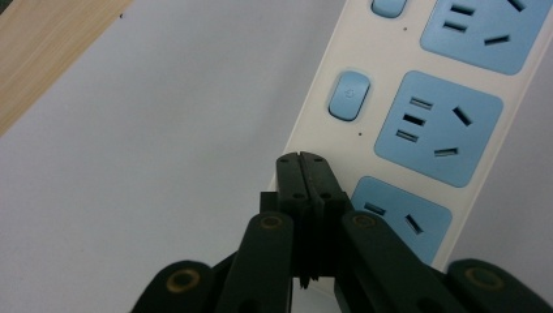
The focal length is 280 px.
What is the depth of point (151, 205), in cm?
15.8
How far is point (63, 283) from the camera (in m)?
0.17
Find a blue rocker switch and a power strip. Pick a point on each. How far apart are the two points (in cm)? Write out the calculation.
Blue rocker switch: at (354, 84), depth: about 10.6 cm
Power strip: at (429, 65), depth: about 10.2 cm
Gap across the image: about 2.7 cm
Depth gap = 10.6 - 10.2 = 0.4 cm
Distance = sqrt(gap across the image^2 + depth gap^2) = sqrt(2.7^2 + 0.4^2) = 2.7 cm
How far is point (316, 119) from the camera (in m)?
0.11
